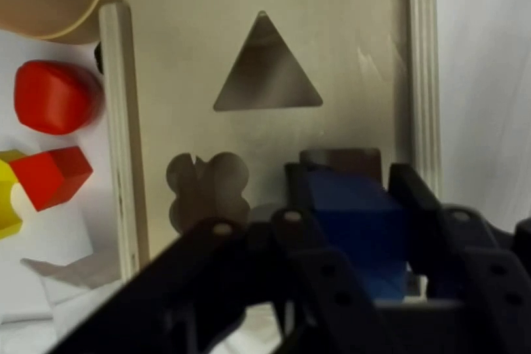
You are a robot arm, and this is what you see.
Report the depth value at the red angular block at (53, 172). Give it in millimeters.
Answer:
approximately 326 millimeters
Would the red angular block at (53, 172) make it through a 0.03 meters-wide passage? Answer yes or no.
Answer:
no
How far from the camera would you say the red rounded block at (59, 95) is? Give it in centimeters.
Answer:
approximately 32.1 centimeters
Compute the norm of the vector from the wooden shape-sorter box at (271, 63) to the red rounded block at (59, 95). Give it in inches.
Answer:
approximately 7.0 inches
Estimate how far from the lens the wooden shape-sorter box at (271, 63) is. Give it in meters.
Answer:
approximately 0.208 meters
